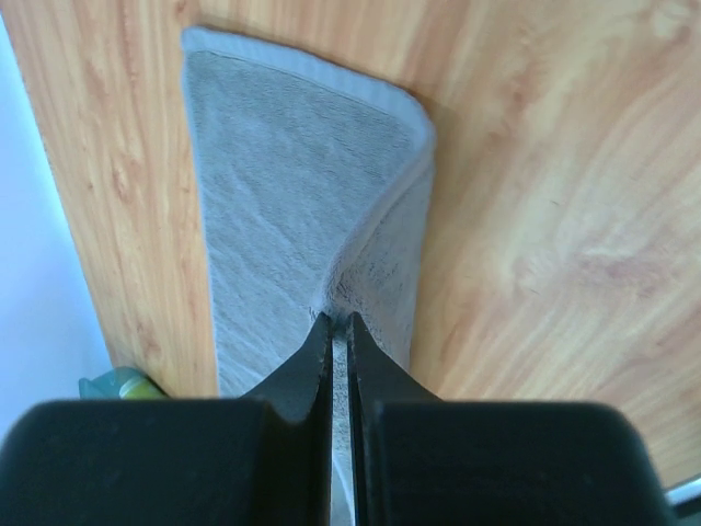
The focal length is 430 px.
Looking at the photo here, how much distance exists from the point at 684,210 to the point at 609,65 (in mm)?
74

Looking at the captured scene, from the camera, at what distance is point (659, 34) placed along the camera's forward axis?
164 millimetres

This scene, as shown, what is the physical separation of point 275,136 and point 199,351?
393 mm

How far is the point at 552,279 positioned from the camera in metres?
0.244

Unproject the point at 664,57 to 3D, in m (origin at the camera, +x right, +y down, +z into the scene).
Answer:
(0.127, -0.081, 0.167)

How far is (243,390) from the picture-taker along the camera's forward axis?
559 mm

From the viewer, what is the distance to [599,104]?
0.613ft

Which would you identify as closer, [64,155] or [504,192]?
[504,192]

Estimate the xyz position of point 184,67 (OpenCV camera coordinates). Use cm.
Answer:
(-11.9, -14.4, 31.2)

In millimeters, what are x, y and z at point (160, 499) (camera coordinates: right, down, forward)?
(-13, 17, 30)

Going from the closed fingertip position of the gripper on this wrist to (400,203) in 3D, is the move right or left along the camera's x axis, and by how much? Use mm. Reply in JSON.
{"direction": "right", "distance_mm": 28}

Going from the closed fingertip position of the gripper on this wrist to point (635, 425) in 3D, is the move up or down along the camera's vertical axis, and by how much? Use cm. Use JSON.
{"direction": "down", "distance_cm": 8.3}

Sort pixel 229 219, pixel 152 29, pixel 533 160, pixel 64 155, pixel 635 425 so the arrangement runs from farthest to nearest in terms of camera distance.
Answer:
1. pixel 64 155
2. pixel 229 219
3. pixel 152 29
4. pixel 635 425
5. pixel 533 160

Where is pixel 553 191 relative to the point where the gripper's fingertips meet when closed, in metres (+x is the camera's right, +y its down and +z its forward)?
(0.109, -0.056, 0.069)

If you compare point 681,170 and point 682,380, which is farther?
point 682,380

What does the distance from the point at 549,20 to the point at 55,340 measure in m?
0.882

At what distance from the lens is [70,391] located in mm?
875

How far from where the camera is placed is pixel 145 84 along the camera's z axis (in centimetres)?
35.7

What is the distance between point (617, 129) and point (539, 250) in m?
0.074

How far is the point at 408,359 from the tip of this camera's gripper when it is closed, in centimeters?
20.1

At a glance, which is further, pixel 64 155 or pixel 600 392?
pixel 64 155

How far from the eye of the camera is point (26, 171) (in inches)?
21.79

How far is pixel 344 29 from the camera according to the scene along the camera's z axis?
0.234m

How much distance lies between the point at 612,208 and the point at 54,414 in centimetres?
23.5

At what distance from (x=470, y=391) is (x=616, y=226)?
174 millimetres

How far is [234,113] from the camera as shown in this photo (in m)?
0.311

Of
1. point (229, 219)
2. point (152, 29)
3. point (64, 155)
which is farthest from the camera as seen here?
point (64, 155)
